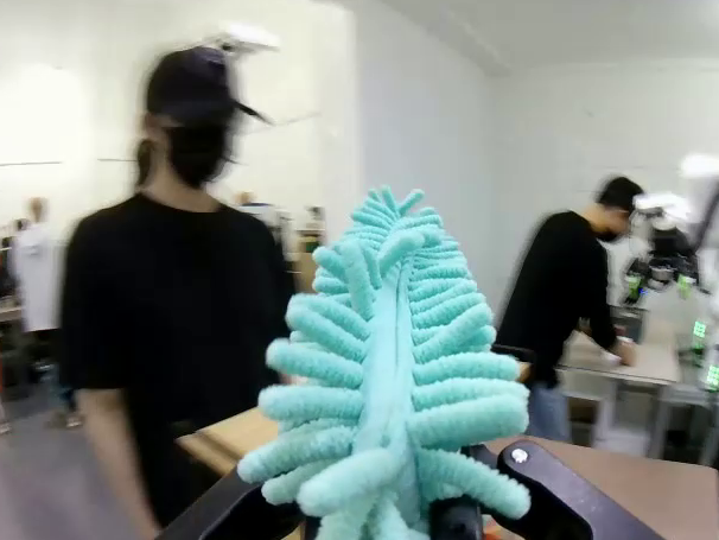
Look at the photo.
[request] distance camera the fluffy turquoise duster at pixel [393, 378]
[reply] 9.9 centimeters.
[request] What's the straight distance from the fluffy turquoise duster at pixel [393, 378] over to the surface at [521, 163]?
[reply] 335.4 centimeters.
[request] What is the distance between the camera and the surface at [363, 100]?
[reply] 190.8 centimeters.
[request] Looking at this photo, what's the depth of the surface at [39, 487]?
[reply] 181.5 centimeters.
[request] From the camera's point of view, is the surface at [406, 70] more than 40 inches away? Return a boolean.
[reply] True
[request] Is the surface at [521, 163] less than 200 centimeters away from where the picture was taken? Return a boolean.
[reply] False
